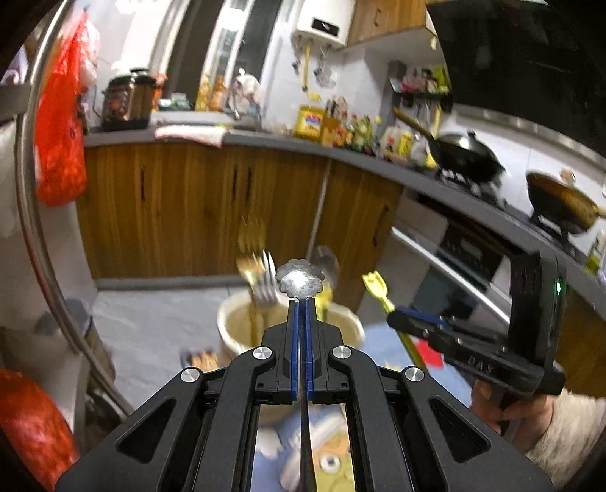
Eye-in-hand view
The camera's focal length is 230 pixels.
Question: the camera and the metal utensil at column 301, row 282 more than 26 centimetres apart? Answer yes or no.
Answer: no

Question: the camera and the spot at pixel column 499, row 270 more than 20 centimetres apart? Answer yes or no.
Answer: yes

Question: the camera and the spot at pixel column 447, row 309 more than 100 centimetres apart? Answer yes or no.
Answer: no

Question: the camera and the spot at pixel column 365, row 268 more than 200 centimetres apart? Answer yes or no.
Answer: no

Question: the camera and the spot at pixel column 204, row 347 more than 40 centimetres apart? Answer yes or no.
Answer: yes

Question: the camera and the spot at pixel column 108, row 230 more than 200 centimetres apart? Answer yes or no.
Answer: no

